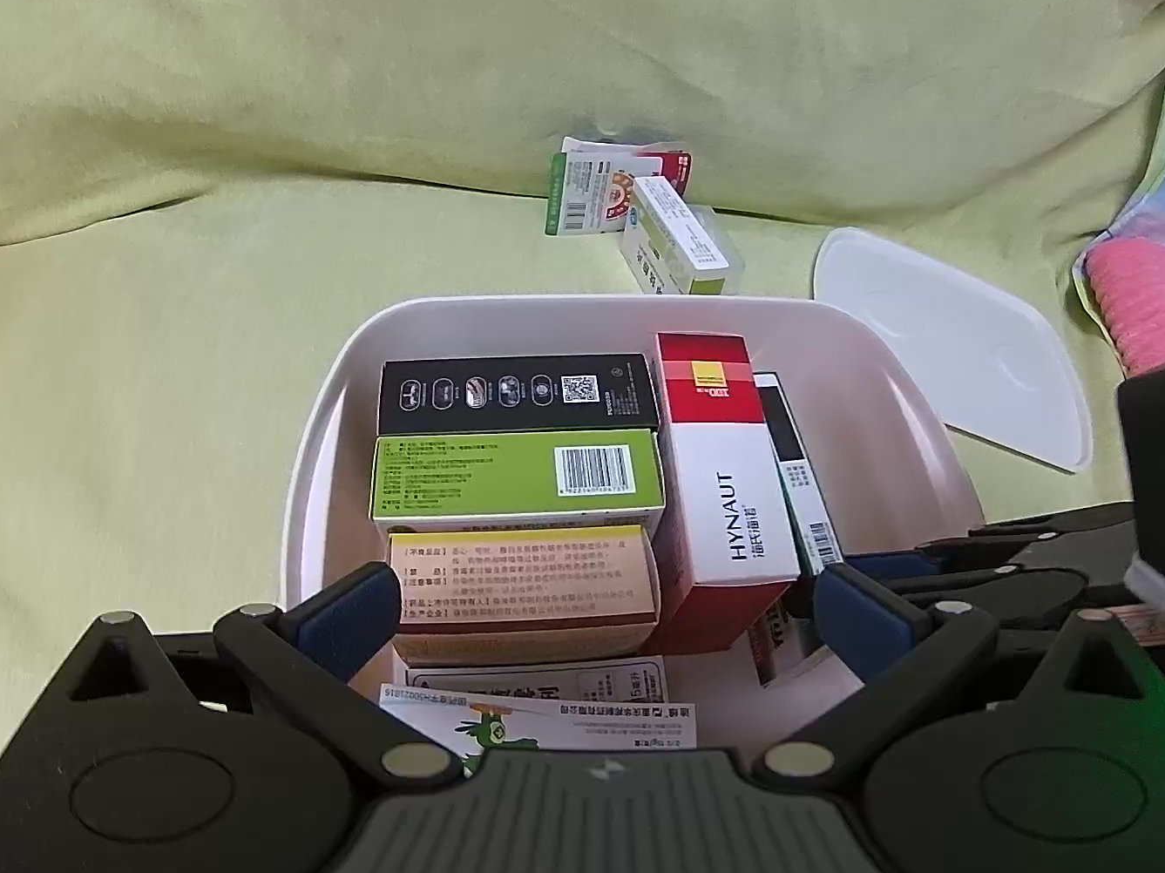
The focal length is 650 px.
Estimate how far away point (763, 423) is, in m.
0.29
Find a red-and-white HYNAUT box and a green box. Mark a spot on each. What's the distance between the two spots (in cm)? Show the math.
Red-and-white HYNAUT box: pixel (722, 547), depth ~ 25.1 cm
Green box: pixel (495, 480), depth ~ 26.2 cm
Gap in the image plane ~ 9.5 cm
Depth gap = 26.2 - 25.1 = 1.1 cm
Total distance = sqrt(gap in the image plane**2 + depth gap**2) = sqrt(9.5**2 + 1.1**2) = 9.6 cm
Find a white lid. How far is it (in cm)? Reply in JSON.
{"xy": [984, 355], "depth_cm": 51.2}
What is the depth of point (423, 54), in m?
0.45
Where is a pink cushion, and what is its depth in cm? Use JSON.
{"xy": [1148, 319], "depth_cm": 51.0}
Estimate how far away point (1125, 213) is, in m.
0.53
